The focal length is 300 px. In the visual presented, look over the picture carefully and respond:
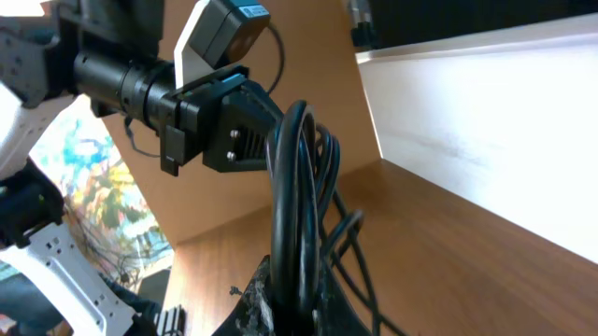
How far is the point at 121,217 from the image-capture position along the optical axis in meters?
2.513

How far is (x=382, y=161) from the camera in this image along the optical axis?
112.8cm

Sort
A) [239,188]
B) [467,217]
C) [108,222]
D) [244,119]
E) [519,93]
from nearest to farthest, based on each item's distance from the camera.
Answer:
1. [244,119]
2. [519,93]
3. [467,217]
4. [239,188]
5. [108,222]

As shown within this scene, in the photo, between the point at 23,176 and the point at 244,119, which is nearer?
the point at 244,119

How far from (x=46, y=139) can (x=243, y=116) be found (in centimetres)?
270.1

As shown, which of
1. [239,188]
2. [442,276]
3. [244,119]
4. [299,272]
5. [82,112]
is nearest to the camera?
[299,272]

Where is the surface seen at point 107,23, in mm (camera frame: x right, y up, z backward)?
(-139, 105, -221)

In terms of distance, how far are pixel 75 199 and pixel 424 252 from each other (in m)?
2.664

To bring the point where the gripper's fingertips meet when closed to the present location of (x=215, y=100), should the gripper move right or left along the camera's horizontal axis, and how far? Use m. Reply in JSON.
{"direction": "left", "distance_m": 0.057}

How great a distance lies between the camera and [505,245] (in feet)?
1.964

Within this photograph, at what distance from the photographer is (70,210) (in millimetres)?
2380

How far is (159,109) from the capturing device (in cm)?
20.7

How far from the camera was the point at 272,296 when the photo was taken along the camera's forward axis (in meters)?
0.074

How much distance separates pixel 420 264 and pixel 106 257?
266.1cm

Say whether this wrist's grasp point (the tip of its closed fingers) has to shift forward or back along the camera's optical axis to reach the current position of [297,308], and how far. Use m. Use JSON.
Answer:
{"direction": "back", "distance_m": 0.021}

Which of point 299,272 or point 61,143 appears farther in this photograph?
point 61,143

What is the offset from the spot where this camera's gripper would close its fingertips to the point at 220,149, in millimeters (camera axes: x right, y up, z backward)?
(-60, 48, -142)

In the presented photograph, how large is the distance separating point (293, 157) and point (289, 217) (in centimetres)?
1.7

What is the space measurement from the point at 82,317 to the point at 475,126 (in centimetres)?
78.3

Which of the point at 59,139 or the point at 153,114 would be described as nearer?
the point at 153,114

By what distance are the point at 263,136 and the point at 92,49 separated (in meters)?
0.158

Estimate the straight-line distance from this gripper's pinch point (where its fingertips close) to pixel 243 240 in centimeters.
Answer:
86.9

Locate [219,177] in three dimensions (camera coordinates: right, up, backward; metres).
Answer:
(-0.260, -0.038, -1.020)

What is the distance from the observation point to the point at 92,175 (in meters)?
2.374

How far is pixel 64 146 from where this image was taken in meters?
2.266

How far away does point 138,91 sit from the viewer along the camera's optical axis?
23.2cm

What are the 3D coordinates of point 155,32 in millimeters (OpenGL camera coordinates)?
(-114, 108, -242)
